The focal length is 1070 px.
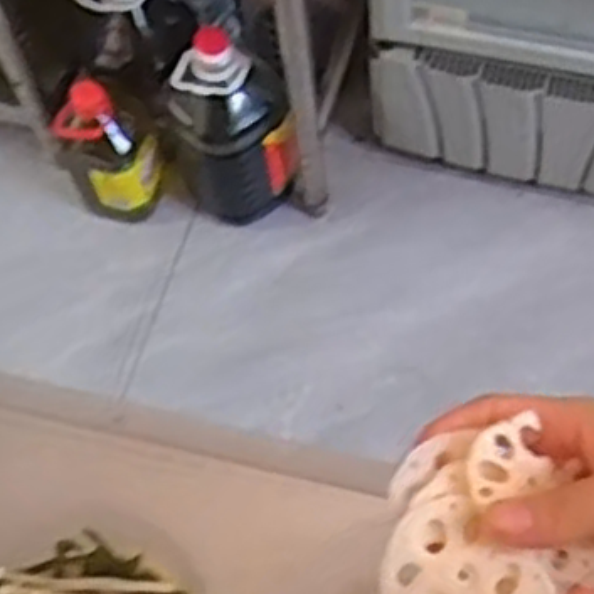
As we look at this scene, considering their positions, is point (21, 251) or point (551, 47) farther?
point (21, 251)

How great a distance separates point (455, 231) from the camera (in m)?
1.66

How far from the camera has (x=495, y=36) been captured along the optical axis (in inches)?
56.56

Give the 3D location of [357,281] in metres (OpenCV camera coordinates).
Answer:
(0.095, -0.023, 1.652)

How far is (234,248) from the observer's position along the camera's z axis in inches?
66.63

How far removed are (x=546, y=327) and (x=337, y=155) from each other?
1.452 feet

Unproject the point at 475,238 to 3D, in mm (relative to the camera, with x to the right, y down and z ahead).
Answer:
(278, -92, 1647)

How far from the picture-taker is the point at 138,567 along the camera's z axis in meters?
0.54

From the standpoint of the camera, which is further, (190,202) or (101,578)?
(190,202)

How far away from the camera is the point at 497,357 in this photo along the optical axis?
5.146 ft

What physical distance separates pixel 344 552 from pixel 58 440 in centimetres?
17.7

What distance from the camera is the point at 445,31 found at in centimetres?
145.0

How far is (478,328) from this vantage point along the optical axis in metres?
1.59

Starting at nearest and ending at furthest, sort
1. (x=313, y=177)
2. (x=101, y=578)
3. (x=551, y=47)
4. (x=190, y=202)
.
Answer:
(x=101, y=578) → (x=551, y=47) → (x=313, y=177) → (x=190, y=202)

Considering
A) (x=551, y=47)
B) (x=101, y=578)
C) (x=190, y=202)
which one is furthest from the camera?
(x=190, y=202)

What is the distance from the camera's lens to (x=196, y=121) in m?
1.53

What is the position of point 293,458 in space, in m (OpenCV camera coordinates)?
(-0.001, 0.087, 0.582)

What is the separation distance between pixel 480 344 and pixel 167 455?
1.04m

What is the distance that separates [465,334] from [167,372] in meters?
0.46

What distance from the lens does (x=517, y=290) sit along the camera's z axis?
1.61 m

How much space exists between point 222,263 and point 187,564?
1088 mm

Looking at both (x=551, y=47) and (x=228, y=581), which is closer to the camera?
(x=228, y=581)

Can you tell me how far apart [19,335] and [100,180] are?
0.860ft
